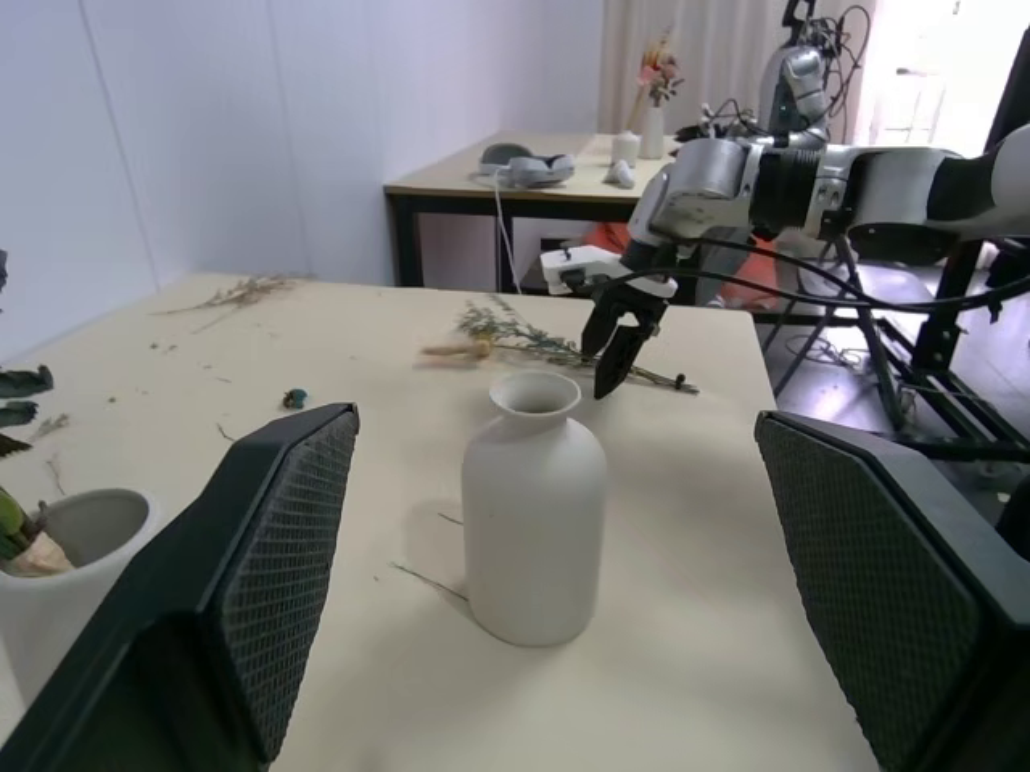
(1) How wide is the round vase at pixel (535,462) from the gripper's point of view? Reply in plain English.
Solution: The real-world width of the round vase at pixel (535,462) is close to 67 mm.
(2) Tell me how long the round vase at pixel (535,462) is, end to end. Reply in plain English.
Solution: At its longest, the round vase at pixel (535,462) measures roughly 139 mm.
